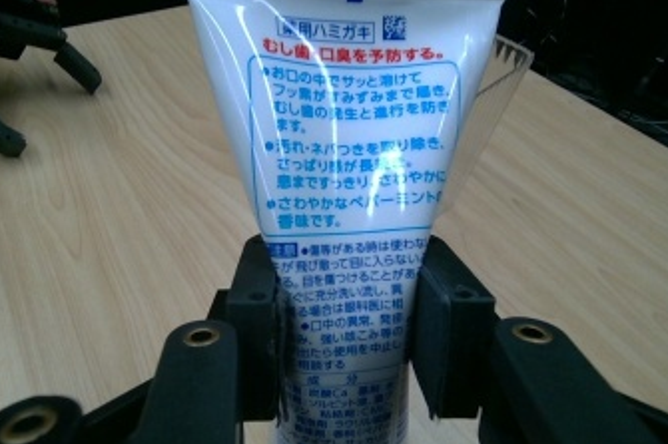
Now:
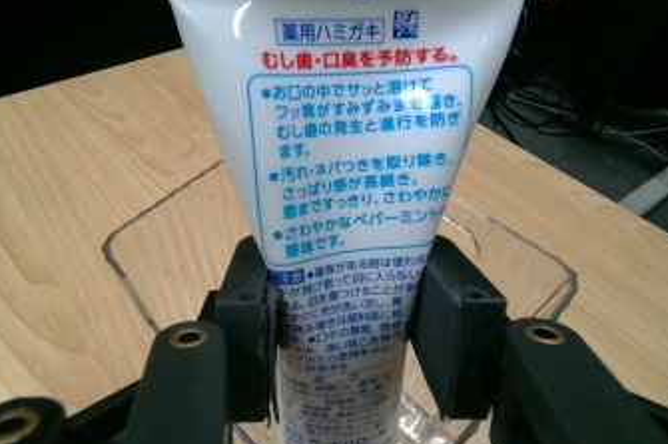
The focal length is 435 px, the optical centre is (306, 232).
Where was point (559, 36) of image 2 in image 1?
[596, 26]
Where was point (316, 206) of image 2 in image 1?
moved
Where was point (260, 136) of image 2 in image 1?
moved
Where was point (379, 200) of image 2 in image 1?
moved
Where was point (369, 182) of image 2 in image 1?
moved
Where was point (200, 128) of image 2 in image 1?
hidden
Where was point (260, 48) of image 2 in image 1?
moved
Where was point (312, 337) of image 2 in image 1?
moved
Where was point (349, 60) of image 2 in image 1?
moved
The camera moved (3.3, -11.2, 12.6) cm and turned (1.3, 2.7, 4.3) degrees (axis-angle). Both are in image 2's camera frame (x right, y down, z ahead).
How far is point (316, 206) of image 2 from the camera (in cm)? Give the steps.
In image 1: it moved, so can't triangulate
Estimated depth ≈ 7.5 cm
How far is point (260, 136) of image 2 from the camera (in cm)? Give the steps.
In image 1: it moved, so can't triangulate
Estimated depth ≈ 6.9 cm
